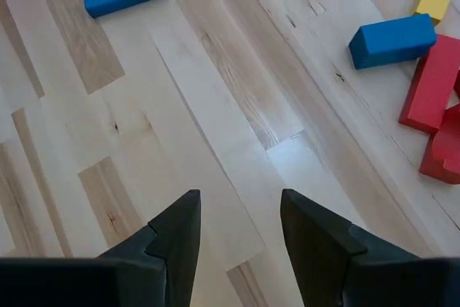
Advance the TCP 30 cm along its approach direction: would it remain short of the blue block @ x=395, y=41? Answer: No
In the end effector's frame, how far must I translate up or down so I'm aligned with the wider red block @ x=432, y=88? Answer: Up: 2.6 cm
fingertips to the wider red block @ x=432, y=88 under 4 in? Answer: No
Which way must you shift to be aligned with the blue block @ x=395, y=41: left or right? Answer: Right
